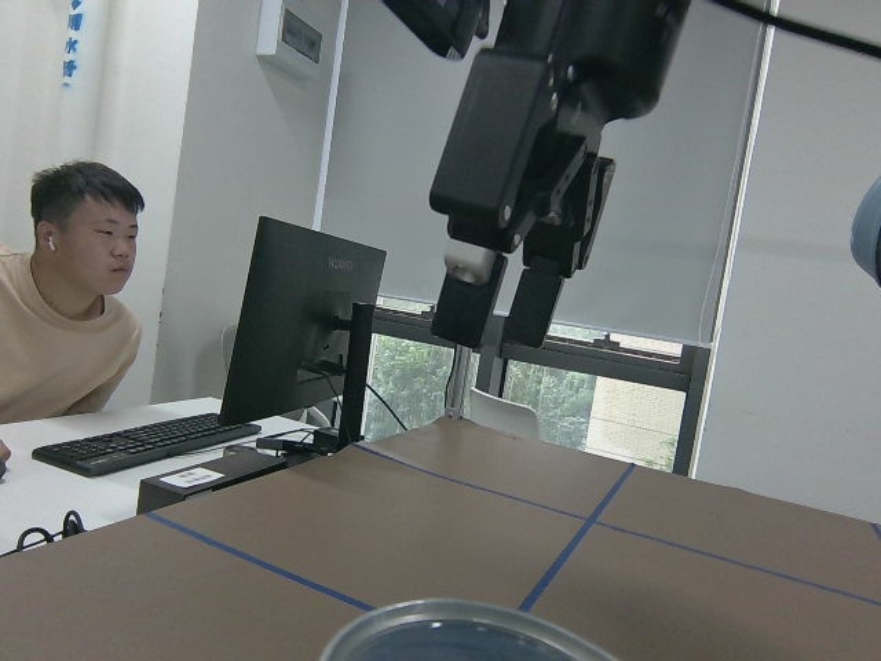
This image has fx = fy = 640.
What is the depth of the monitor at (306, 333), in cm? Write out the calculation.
Physical size ≈ 31.4 cm
Endpoints: (293, 409), (324, 232)
Apparent size = √((324 − 293)² + (409 − 232)²) = 180 px
Distance from the camera = focal length × physical size / apparent size = 640 × 31.4 / 180 = 111.6 cm
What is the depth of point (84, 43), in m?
2.106
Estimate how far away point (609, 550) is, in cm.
78.1
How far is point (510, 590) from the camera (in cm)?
63.6
